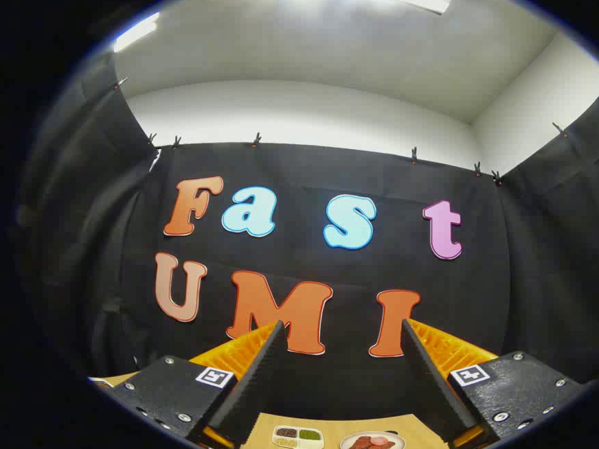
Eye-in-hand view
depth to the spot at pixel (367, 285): 67cm.
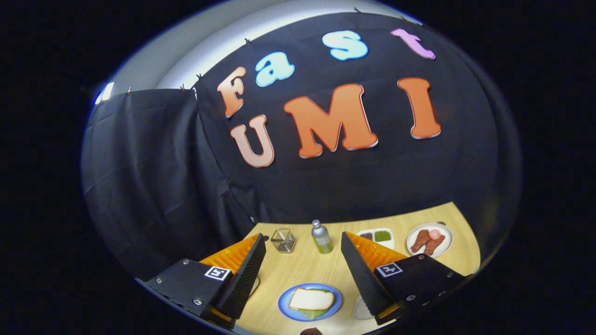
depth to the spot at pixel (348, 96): 48cm.
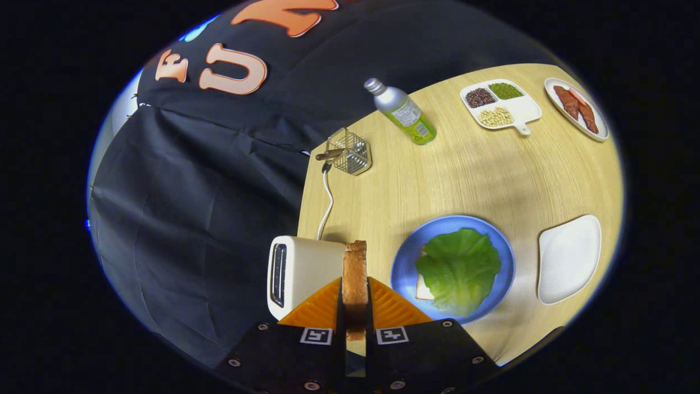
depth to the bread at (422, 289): 25cm.
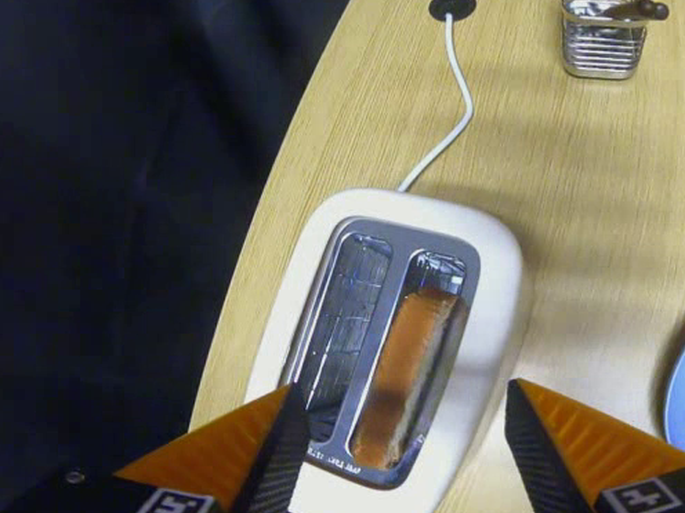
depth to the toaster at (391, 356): 21cm.
